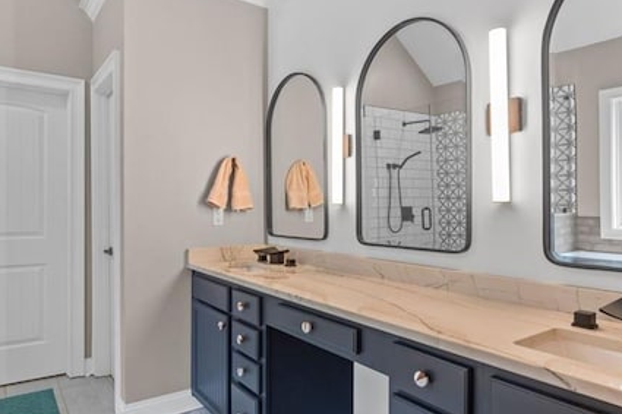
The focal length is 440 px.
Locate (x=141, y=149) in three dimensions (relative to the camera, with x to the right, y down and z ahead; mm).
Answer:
(-958, -320, 2483)

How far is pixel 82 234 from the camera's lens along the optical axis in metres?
3.11

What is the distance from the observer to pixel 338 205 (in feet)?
7.87

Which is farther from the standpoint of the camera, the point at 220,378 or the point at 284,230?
the point at 284,230

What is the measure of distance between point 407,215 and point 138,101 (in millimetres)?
1606

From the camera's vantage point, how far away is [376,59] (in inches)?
85.6

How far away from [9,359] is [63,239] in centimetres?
87

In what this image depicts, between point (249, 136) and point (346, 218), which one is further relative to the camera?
point (249, 136)

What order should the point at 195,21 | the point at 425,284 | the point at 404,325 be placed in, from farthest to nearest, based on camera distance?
1. the point at 195,21
2. the point at 425,284
3. the point at 404,325

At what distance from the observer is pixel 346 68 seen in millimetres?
2350

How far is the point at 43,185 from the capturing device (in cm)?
306

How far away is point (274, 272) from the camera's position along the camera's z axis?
2.31m

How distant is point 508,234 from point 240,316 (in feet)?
4.04

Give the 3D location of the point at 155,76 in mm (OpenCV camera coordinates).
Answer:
(-894, -747, 2543)

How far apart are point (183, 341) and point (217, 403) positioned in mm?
480

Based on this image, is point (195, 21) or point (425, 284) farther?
point (195, 21)

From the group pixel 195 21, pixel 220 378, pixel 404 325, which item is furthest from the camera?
pixel 195 21

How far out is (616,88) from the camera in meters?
1.37

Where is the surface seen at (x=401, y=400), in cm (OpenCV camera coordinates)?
(27, 57, 131)

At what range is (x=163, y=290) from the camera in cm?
256

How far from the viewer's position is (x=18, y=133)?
118 inches

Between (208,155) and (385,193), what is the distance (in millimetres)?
1182

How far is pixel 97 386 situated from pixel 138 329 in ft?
2.80
